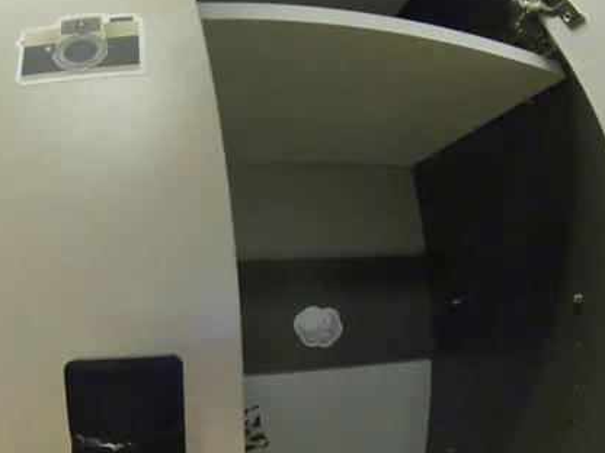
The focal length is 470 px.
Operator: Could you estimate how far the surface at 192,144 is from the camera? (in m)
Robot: 0.150
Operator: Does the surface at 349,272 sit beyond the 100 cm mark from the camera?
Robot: No
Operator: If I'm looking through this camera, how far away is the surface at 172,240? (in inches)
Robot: 5.5
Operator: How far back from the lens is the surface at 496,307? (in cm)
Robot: 36.4
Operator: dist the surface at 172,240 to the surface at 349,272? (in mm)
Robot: 338
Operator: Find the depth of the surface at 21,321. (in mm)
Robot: 122
